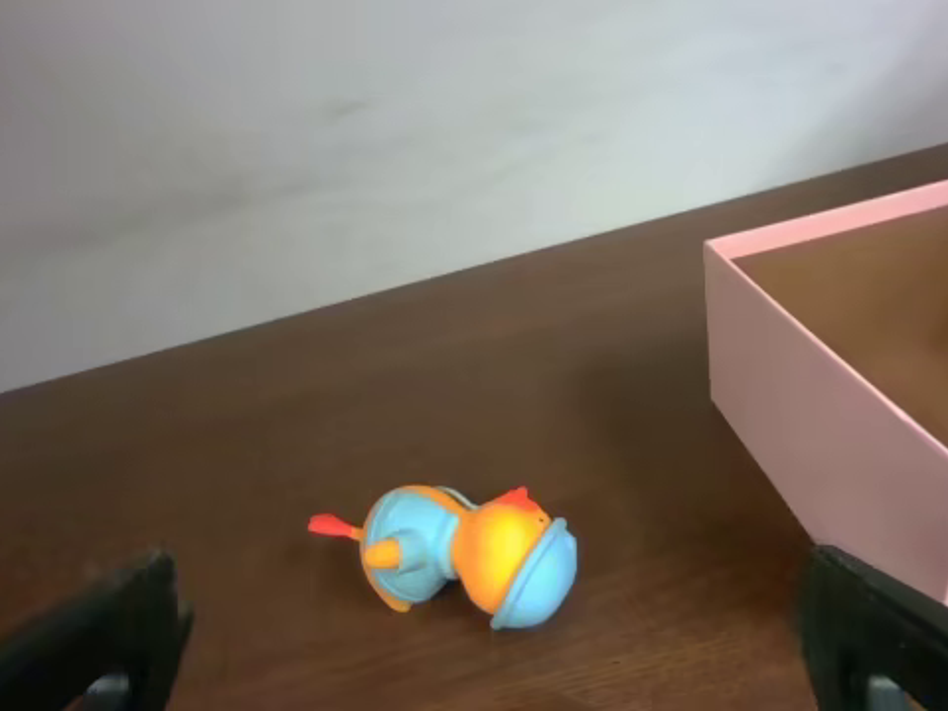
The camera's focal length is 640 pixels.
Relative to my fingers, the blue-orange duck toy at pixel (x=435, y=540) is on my left.
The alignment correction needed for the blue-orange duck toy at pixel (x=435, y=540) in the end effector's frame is 26 mm left and 120 mm down.
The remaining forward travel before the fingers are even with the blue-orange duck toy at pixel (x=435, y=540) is 143 mm.
